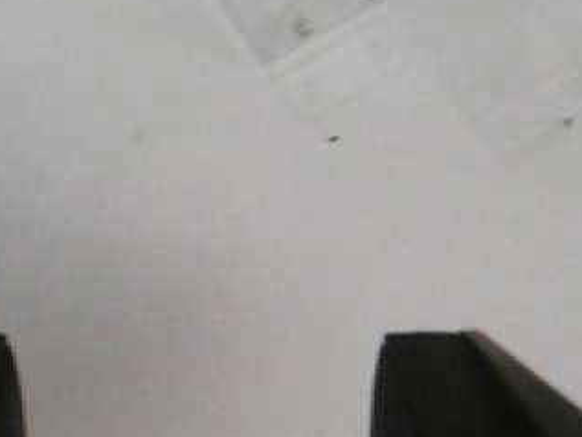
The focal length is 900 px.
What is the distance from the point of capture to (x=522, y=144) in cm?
34.6

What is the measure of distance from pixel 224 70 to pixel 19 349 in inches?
4.89

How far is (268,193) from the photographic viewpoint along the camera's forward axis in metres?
0.322

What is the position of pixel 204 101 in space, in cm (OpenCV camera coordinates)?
(-3.1, -4.2, 32.7)

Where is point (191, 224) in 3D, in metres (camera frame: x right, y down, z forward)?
(-0.034, 0.002, 0.313)

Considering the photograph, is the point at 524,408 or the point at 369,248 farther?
the point at 369,248

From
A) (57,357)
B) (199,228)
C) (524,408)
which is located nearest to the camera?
(524,408)

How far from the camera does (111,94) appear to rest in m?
0.321

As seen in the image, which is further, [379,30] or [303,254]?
[379,30]

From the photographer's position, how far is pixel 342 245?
1.056 ft

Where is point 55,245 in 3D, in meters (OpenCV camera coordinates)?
(-0.080, 0.009, 0.302)

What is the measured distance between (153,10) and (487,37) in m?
0.128

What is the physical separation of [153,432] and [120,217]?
0.072 m

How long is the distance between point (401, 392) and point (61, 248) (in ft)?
0.711

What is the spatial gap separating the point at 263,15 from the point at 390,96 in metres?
0.057

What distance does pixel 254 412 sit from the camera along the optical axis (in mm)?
300

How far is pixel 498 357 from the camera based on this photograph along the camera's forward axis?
0.350ft

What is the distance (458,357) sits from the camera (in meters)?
0.109

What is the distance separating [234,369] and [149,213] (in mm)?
60

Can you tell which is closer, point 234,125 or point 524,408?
point 524,408

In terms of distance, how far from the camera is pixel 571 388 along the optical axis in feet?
1.058

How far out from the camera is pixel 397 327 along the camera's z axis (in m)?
0.317

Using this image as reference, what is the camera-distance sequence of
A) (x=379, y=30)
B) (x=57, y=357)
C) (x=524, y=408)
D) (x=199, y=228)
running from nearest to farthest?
1. (x=524, y=408)
2. (x=57, y=357)
3. (x=199, y=228)
4. (x=379, y=30)
